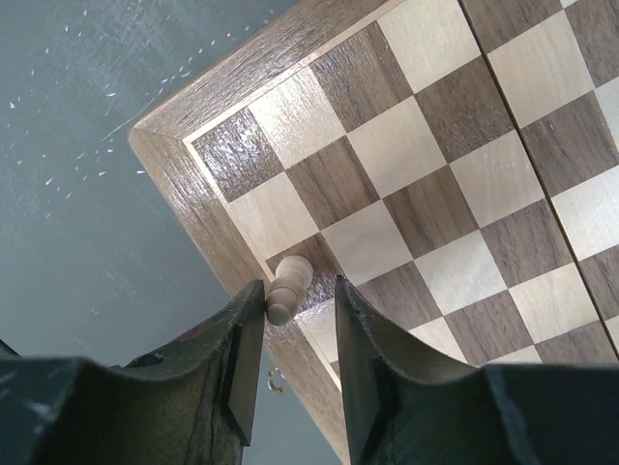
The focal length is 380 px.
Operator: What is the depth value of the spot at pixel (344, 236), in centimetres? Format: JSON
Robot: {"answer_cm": 16.7}
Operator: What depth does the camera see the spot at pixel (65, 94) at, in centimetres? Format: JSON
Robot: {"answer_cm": 19.1}
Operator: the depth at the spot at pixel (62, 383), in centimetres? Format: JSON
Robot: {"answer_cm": 3.3}
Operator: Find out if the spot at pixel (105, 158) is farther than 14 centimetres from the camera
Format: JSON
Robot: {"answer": true}
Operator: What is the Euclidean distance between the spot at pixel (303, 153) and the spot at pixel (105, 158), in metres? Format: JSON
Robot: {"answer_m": 0.112}
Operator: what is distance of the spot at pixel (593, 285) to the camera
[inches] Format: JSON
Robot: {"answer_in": 6.2}
